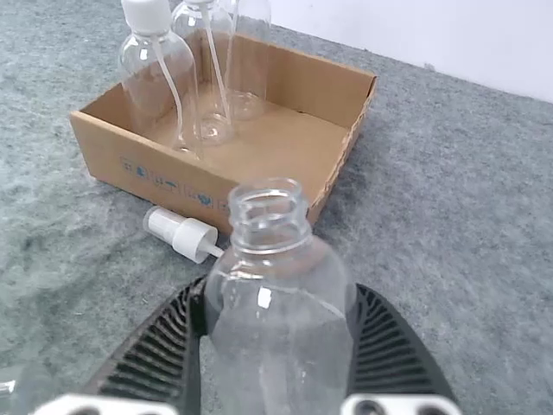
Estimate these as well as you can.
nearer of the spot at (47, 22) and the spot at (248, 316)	The spot at (248, 316)
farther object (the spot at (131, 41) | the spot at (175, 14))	The spot at (175, 14)
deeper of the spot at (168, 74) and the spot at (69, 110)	The spot at (69, 110)
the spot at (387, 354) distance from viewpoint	9.2 centimetres
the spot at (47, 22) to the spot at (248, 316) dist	43.9 centimetres
